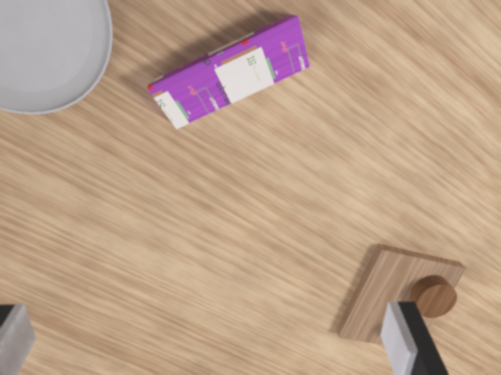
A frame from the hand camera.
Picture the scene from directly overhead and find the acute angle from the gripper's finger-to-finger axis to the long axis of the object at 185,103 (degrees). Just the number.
24

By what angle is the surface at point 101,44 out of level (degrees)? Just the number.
21

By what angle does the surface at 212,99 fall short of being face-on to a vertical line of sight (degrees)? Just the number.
33

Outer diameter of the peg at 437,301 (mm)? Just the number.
43

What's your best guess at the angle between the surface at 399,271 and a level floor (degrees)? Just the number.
0

